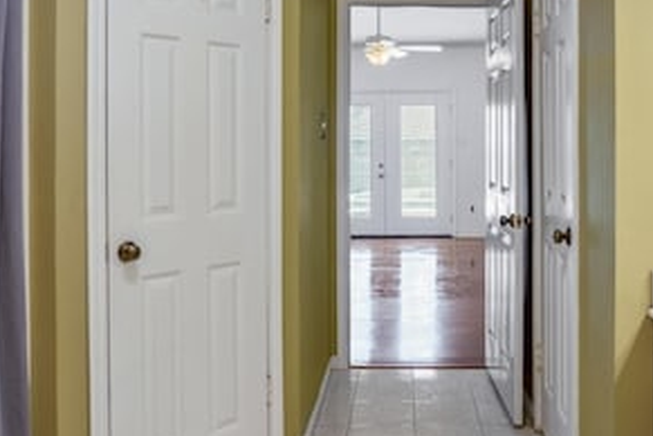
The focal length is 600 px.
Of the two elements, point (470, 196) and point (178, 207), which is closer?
point (178, 207)

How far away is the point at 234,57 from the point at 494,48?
4.90 ft

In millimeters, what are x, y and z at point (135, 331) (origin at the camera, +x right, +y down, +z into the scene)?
(-609, 362, 2121)

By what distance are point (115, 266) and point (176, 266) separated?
20 centimetres

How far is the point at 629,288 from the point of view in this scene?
5.37 ft

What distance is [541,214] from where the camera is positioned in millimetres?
2519

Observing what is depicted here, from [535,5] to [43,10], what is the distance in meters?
1.88

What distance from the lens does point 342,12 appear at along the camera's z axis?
340 centimetres

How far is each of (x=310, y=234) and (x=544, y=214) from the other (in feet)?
3.45

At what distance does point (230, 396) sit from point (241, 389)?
5cm

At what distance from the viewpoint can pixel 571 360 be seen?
6.85 feet

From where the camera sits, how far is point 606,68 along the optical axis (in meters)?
1.64

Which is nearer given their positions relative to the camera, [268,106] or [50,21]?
[50,21]

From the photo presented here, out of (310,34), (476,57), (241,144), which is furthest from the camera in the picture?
(476,57)

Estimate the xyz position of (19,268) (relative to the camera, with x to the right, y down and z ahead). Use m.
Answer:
(-0.89, 0.14, 1.93)

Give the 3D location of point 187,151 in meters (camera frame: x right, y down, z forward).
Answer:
(-0.47, -0.24, 2.17)

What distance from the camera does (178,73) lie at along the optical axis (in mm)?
2123

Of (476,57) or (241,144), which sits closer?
(241,144)

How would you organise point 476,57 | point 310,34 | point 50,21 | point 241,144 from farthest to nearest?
point 476,57, point 310,34, point 241,144, point 50,21

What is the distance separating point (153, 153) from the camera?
2099 millimetres

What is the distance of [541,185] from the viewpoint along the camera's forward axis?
2.50 m

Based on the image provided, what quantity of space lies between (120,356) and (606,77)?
175 cm

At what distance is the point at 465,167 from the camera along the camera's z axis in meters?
8.40
